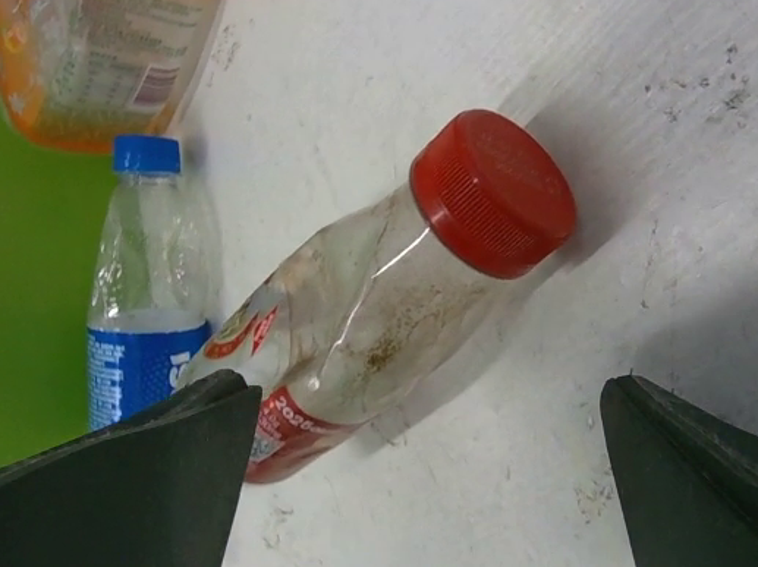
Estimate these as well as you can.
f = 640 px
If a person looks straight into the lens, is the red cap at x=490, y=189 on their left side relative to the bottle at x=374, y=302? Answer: yes
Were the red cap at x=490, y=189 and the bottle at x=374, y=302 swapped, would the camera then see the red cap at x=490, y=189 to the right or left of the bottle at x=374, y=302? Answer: left
